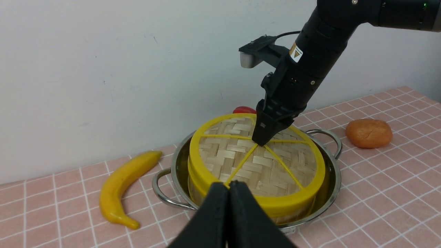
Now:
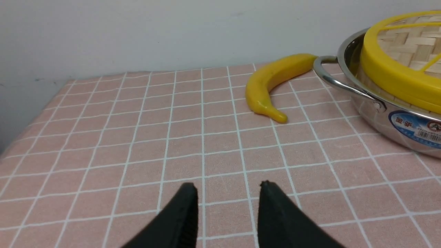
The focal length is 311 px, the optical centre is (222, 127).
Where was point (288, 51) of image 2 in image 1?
[136, 145]
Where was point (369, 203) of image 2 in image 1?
out of view
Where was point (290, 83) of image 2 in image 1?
[140, 181]
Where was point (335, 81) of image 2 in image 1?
[167, 200]
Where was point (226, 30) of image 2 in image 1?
[74, 138]
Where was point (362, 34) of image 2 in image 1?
[190, 139]
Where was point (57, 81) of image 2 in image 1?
out of view
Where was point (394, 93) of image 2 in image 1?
hidden
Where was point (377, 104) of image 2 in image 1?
hidden
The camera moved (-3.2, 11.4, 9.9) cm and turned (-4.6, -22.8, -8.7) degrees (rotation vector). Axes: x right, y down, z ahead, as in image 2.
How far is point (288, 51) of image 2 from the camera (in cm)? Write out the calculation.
Same point in image 1: (136, 145)
Lens distortion: small
Without the rotation = (136, 145) rotated by (4.6, 22.8, 8.7) degrees = (262, 116)
Shift in y = 116 - 51 = 65 px
Pixels from centre = 116 - 127 = -11 px
Depth = (focal length × move down - pixels from centre × move ahead) / shift = (311 × 11.4 - (-11) × 9.9) / 65 = (3545.4 - (-108.9)) / 65 = 3654.3 / 65 = 56.2 cm
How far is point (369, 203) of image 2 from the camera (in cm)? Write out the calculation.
Same point in image 1: out of view, so can't triangulate
Depth by eye ≈ 28.9 cm
